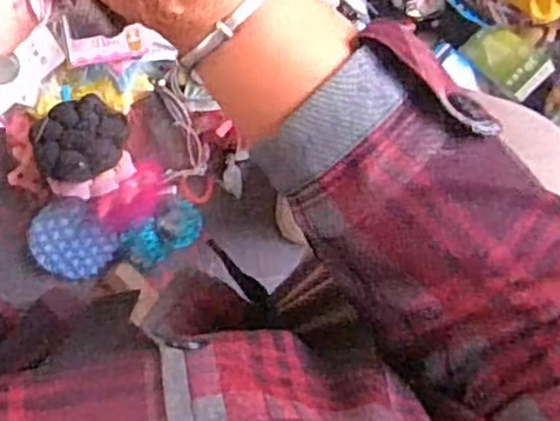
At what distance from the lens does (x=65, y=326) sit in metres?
0.399

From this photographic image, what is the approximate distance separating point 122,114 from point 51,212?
14.4cm

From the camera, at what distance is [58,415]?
0.278m

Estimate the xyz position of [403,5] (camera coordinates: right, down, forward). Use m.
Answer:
(0.140, -0.240, 0.851)

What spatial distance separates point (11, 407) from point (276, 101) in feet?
0.555

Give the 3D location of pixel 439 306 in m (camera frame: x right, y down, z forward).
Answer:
(0.067, 0.041, 0.328)

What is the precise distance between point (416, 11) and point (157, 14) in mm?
621

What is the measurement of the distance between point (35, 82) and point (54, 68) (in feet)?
0.084

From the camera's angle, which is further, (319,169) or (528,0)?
(528,0)

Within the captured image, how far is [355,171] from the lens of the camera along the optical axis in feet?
1.025

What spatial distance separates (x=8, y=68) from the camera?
0.960ft

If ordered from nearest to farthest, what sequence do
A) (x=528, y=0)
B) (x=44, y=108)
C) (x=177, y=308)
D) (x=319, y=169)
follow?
1. (x=319, y=169)
2. (x=177, y=308)
3. (x=44, y=108)
4. (x=528, y=0)

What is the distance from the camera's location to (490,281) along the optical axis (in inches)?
12.63

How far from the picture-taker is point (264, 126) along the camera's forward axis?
314 mm

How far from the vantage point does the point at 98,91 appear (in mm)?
743

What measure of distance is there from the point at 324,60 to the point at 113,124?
0.456 meters

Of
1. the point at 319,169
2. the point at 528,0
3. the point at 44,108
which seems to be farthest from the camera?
the point at 528,0

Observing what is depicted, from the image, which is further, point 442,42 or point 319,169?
point 442,42

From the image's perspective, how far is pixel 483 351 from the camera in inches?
13.12

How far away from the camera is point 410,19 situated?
85.8 cm

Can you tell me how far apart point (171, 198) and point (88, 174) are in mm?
120

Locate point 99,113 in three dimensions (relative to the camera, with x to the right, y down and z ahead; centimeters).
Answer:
(-19.1, -10.2, 72.2)

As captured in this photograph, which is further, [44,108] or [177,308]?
[44,108]
